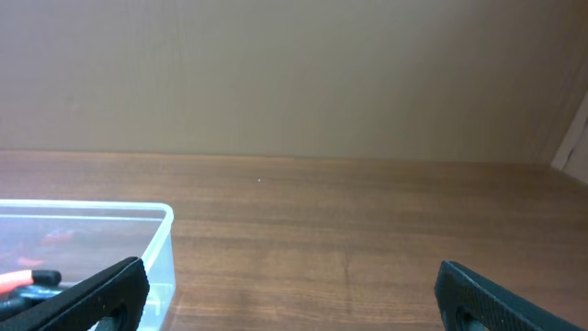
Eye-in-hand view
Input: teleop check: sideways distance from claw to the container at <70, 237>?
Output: Left by 0.226 metres
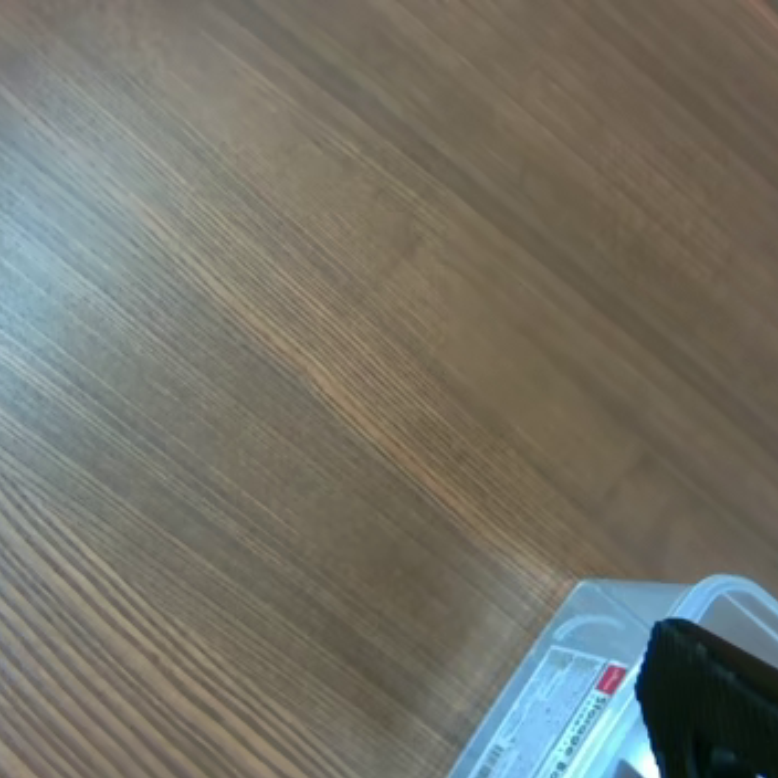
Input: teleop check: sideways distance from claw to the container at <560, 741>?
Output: Right by 0.096 metres
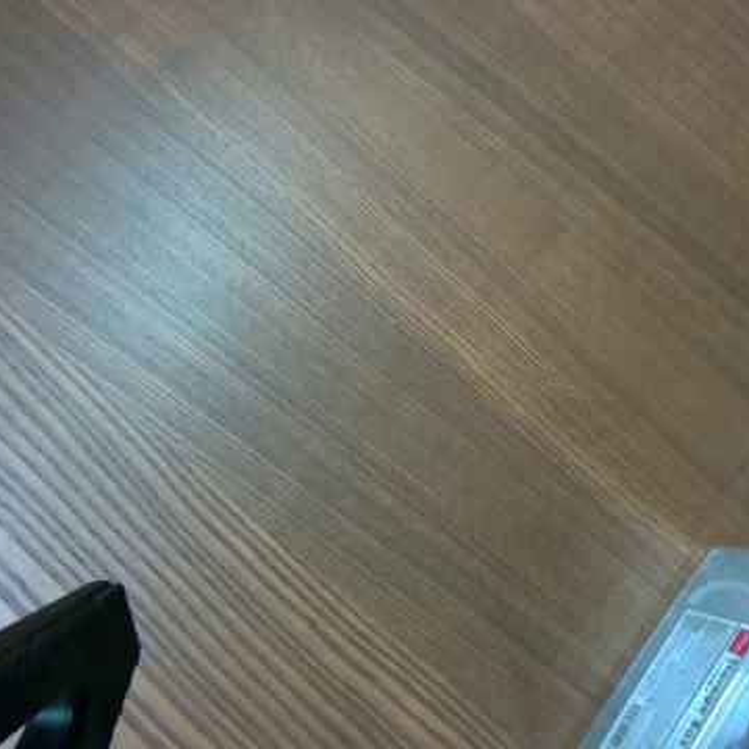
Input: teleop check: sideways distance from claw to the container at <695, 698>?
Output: Right by 0.096 metres
